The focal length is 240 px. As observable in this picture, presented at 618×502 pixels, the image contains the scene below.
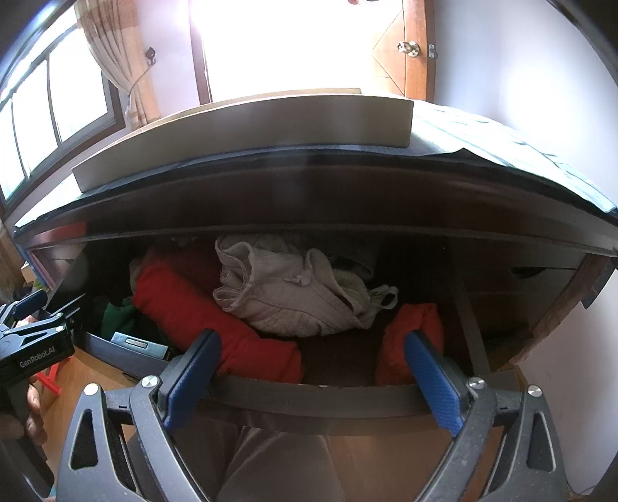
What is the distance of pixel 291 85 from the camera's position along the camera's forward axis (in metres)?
1.034

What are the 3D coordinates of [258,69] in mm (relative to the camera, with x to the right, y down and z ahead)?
(-293, -1086, 959)

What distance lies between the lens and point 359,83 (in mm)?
919

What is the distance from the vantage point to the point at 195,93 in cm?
93.6

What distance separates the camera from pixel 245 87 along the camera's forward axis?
1024 millimetres

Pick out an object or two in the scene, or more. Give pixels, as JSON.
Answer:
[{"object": "underwear", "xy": [293, 293]}, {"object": "long red roll", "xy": [216, 320]}, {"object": "dark wooden dresser", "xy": [347, 193]}, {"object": "flat pale board", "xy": [247, 123]}]

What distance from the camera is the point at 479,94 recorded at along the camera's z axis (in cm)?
48.0

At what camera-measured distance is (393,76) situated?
29.63 inches

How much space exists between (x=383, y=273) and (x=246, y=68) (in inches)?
54.67

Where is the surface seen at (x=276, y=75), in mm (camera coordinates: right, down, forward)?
(-189, -1047, 989)

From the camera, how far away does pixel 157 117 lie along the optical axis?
951 millimetres

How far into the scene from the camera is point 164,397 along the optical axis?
0.201ft
